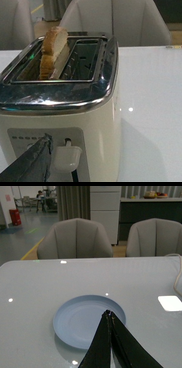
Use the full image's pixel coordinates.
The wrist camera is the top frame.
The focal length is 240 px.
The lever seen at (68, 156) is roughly 27 millimeters across.
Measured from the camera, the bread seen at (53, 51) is 328 millimeters away.
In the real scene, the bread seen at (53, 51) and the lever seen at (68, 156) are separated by 147 millimeters, point to point.
